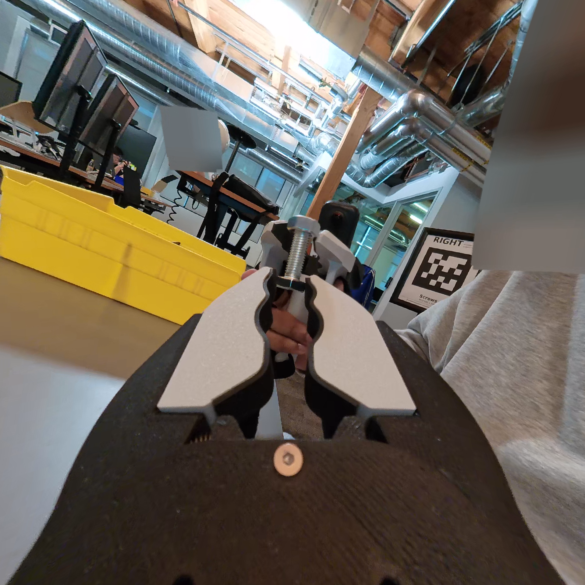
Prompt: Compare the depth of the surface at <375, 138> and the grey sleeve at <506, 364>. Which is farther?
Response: surface at <375, 138>

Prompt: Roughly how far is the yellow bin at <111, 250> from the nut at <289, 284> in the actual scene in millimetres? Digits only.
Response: 275

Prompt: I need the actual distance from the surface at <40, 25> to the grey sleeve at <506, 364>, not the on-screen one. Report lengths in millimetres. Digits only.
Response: 8937

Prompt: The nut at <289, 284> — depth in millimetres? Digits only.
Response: 140

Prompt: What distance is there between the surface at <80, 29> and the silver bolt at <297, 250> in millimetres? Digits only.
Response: 1127

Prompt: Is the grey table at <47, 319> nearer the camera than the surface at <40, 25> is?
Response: yes

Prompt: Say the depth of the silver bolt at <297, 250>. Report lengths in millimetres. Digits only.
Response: 138

